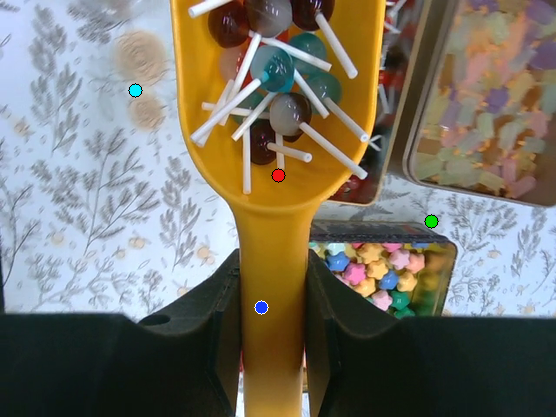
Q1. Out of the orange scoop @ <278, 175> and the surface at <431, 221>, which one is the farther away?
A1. It would be the surface at <431, 221>.

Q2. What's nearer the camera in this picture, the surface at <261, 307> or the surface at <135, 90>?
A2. It looks like the surface at <261, 307> is nearer.

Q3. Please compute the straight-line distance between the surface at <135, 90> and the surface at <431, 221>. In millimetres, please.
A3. About 324mm.

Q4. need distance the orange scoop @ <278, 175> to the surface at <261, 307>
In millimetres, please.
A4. Roughly 44mm.

